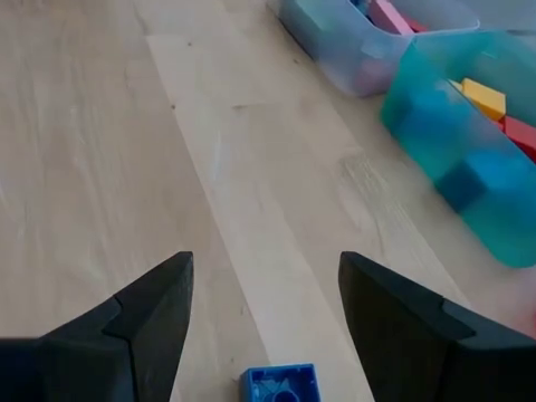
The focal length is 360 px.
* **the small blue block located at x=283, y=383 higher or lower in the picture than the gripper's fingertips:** lower
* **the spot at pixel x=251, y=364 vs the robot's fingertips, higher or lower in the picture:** lower
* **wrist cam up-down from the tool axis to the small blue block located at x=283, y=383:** down: 8.1 centimetres
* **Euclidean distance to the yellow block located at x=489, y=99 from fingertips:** 31.4 centimetres
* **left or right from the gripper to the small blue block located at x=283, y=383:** right
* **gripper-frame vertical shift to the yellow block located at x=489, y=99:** up: 3.0 centimetres
